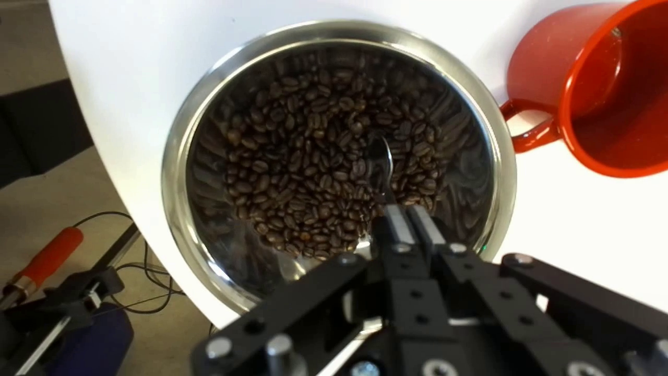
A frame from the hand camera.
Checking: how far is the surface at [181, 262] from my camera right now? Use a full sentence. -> From the lens, the surface at [181, 262] is about 0.339 m away.
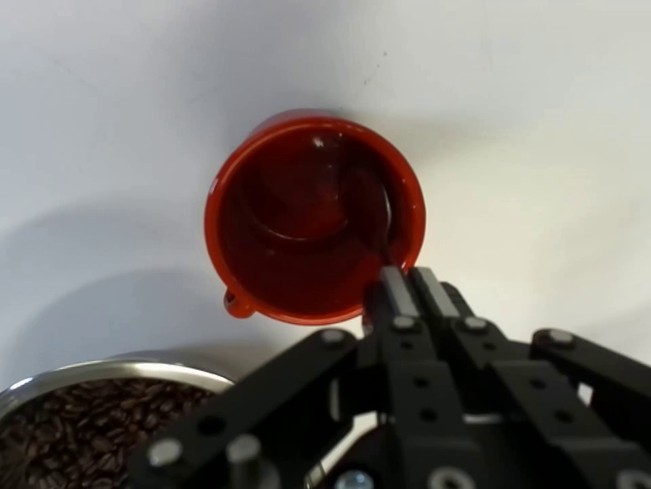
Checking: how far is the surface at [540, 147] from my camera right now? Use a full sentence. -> From the lens, the surface at [540, 147] is about 0.296 m away.
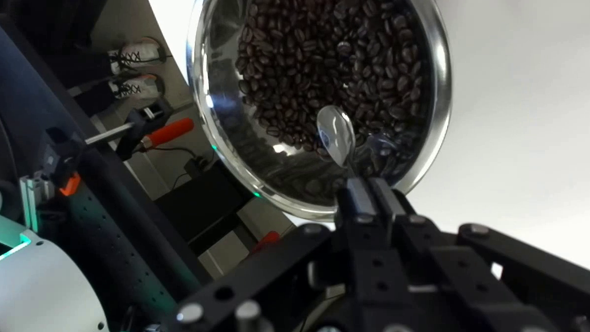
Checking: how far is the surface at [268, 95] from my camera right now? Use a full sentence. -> From the lens, the surface at [268, 95] is about 0.310 m away.
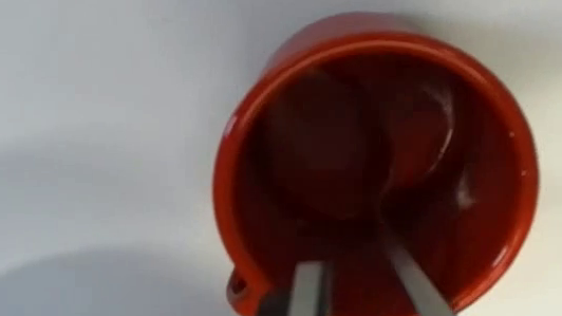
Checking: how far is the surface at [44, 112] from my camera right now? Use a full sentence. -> From the lens, the surface at [44, 112] is about 0.302 m away.
